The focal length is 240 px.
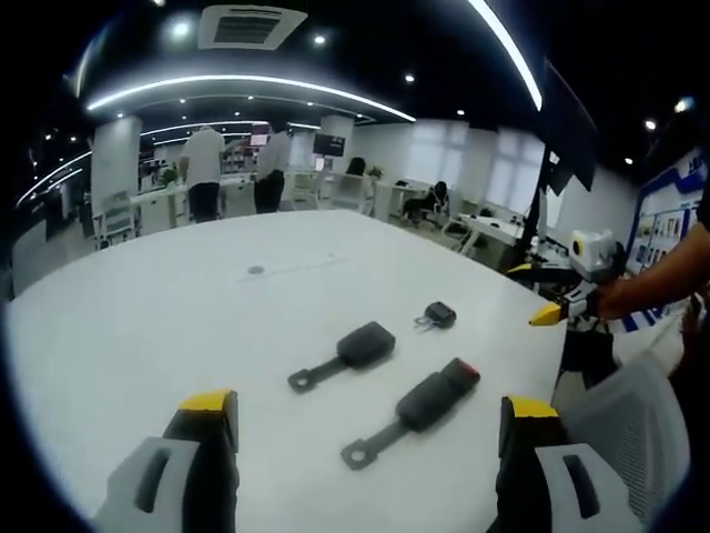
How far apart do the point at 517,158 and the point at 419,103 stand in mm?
2351

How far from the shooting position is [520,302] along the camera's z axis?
0.552 metres

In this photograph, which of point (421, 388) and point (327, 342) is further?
point (327, 342)

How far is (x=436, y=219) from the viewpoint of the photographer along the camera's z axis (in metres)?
3.693

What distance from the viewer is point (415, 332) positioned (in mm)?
386

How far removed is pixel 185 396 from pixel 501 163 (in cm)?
501.5

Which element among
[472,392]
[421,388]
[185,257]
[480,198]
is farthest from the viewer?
[480,198]

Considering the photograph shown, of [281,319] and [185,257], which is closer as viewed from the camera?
[281,319]

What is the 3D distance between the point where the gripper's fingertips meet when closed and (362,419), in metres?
0.147

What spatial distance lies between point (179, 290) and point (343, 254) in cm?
42.9

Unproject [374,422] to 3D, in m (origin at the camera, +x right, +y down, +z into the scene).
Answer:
(0.009, 0.150, 0.231)

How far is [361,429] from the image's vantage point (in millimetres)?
221

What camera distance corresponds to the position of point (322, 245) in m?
0.683

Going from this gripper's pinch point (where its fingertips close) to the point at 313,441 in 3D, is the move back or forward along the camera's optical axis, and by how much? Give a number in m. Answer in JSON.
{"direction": "forward", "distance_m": 0.083}

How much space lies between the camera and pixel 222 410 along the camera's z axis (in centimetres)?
7.2

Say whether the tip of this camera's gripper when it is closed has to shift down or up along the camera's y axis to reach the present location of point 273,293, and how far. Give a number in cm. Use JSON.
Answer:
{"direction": "up", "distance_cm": 4.6}

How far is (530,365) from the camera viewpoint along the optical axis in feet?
1.095

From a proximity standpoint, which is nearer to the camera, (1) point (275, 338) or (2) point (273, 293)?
(1) point (275, 338)

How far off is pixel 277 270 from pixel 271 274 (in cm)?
2.5

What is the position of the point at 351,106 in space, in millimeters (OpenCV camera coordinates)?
(-351, -4297, 4365)

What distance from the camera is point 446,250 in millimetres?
835

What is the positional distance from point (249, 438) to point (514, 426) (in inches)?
9.23

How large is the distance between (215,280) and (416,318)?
1.373 feet

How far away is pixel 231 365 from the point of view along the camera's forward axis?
259mm

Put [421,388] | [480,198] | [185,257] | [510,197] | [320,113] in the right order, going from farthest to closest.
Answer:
[320,113] > [480,198] > [510,197] > [185,257] > [421,388]

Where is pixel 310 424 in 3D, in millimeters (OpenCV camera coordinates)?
(-59, 146, 216)

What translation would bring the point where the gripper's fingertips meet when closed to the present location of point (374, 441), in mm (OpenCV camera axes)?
(5, 102, 93)
